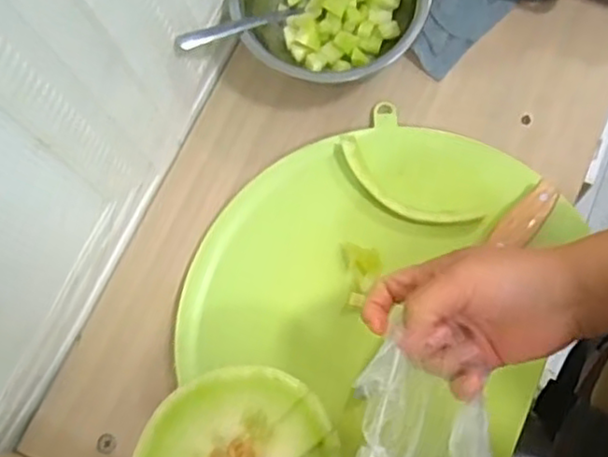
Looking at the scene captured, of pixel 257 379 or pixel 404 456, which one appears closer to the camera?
pixel 404 456

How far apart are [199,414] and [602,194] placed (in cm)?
120.0

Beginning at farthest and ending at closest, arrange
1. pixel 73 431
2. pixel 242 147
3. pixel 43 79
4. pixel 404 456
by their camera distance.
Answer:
pixel 242 147 > pixel 73 431 > pixel 43 79 > pixel 404 456

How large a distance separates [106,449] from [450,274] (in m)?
0.325

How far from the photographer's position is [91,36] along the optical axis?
452 millimetres

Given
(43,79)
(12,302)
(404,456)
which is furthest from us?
(12,302)

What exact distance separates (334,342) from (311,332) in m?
0.021

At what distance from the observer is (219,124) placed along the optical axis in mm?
624

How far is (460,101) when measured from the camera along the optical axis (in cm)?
58.7

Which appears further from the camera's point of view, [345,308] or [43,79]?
[345,308]

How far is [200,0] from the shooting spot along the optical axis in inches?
22.50

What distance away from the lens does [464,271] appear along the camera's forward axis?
0.383 m

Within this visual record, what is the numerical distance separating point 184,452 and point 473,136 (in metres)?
0.343

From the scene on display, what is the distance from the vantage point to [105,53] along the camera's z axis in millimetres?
472

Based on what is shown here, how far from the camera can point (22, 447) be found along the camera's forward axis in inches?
22.02

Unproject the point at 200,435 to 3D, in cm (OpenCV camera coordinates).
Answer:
(-6.8, 13.7, 46.1)

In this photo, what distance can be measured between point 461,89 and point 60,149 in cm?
32.5

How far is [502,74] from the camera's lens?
59.7cm

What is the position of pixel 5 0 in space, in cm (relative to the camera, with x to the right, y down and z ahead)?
(-15.5, -11.9, 38.4)

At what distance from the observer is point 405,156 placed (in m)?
0.575

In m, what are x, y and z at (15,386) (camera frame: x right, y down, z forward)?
(-0.214, 0.119, 0.538)

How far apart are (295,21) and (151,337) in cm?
30.0
